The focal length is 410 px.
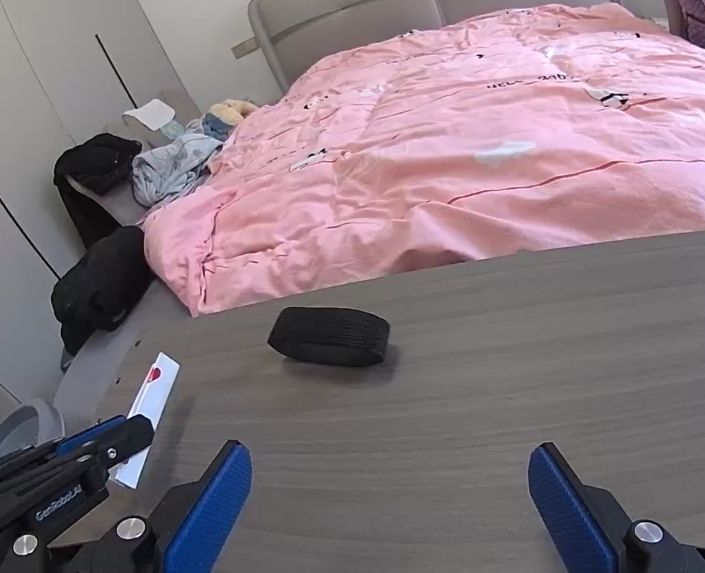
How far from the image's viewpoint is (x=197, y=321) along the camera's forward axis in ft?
1.04

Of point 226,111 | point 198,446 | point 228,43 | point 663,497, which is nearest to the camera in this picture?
point 663,497

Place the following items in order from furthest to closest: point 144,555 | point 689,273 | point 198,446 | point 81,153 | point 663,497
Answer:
point 81,153
point 198,446
point 689,273
point 663,497
point 144,555

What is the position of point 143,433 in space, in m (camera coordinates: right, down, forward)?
(-0.115, 0.075, 0.191)

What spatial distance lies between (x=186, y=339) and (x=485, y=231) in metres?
0.30

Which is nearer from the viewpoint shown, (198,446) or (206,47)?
(198,446)

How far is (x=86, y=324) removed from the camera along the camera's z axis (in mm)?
784

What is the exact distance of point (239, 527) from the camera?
163 millimetres

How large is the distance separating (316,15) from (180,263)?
1.78m

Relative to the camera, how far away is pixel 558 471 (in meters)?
0.09

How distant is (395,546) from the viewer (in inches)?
5.17

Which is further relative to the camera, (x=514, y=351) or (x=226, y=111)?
(x=226, y=111)

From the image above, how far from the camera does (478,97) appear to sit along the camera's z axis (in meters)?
0.72

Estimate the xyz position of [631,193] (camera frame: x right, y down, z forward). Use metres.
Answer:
(0.276, -0.104, 0.339)

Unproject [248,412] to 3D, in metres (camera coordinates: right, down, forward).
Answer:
(-0.059, 0.069, 0.217)

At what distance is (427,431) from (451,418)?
12 millimetres

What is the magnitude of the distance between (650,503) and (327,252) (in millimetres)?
429

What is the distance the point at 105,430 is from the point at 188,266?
0.48 meters

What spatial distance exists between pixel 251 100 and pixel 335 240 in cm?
216.7

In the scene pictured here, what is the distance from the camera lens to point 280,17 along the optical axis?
1.83 meters

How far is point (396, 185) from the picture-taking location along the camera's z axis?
56.0cm

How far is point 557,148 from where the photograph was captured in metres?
0.44

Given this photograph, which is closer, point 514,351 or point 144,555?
point 144,555
